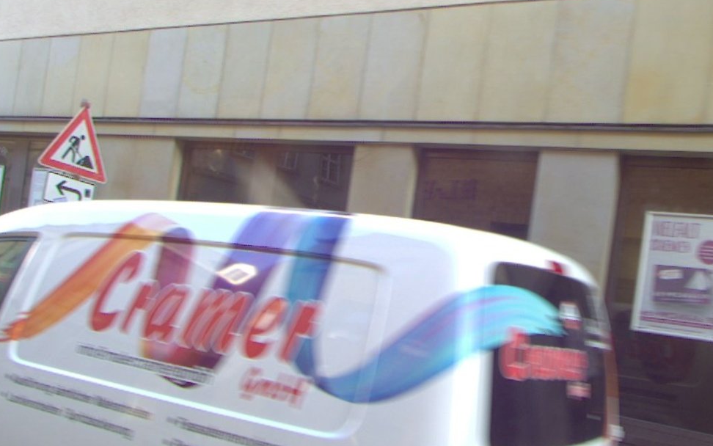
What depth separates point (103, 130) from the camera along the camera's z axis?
8757 mm

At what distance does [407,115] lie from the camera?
6.45 metres

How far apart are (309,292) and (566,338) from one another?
34.7 inches

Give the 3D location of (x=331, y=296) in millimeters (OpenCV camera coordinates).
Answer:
(-79, 230, 2353)

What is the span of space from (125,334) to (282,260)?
0.70 meters

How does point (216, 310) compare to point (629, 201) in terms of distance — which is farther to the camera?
point (629, 201)

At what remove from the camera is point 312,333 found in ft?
7.61

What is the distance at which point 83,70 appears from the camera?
9.26 meters

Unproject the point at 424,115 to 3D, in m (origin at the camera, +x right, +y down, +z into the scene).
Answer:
(0.60, -0.89, 6.34)

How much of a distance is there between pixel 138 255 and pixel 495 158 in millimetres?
3698

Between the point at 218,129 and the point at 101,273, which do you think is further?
the point at 218,129

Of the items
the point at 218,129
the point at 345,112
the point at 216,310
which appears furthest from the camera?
the point at 218,129

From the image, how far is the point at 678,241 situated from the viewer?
16.7 ft

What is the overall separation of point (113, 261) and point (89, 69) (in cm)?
673

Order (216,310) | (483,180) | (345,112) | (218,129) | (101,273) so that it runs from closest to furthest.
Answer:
(216,310) → (101,273) → (483,180) → (345,112) → (218,129)

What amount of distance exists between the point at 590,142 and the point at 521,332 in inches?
142

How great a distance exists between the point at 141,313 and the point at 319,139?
14.2ft

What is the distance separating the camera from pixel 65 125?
9081mm

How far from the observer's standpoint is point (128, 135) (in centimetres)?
858

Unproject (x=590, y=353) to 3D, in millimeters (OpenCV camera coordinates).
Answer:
(832, 442, 2467)

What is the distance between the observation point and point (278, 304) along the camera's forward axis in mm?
2443

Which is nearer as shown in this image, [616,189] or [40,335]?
[40,335]

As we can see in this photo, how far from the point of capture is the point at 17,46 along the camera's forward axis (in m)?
10.1
